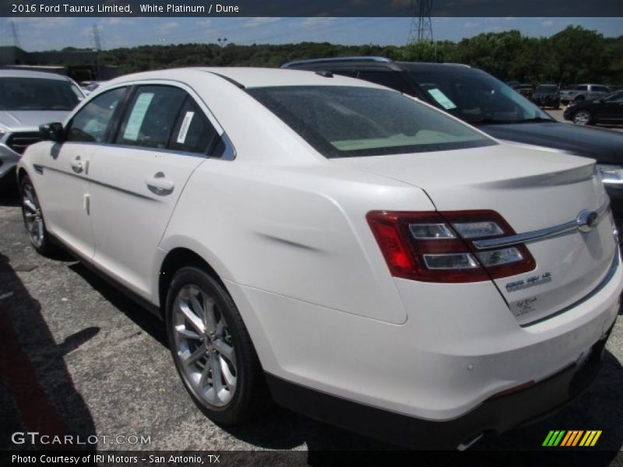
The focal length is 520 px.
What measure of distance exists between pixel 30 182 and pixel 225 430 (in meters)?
3.25

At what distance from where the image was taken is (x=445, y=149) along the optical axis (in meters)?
2.37

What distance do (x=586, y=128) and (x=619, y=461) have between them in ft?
11.7

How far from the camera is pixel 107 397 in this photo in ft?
8.82

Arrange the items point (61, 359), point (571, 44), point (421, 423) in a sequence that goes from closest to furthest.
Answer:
point (421, 423), point (61, 359), point (571, 44)

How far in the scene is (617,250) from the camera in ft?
7.91

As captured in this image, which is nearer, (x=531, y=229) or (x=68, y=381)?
(x=531, y=229)

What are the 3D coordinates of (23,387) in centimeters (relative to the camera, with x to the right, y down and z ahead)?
(-154, 82, 278)

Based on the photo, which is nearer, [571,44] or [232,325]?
[232,325]

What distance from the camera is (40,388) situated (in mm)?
2768

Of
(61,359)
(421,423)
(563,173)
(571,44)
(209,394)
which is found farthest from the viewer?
(571,44)

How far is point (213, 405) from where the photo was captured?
2412mm

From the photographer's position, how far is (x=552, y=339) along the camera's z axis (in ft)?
5.94

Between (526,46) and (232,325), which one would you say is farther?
(526,46)

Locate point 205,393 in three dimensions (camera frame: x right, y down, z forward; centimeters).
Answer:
(-51, 77, 249)

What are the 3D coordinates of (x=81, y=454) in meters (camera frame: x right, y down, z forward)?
(-1.02, 0.98, 2.30)

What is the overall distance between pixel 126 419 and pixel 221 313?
812 mm

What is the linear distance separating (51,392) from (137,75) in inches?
77.2

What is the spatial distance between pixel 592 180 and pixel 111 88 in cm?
297

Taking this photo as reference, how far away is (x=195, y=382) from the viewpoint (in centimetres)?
256

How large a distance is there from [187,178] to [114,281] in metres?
1.09

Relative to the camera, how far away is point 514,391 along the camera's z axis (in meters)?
1.75

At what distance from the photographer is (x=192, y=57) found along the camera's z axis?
49.6m
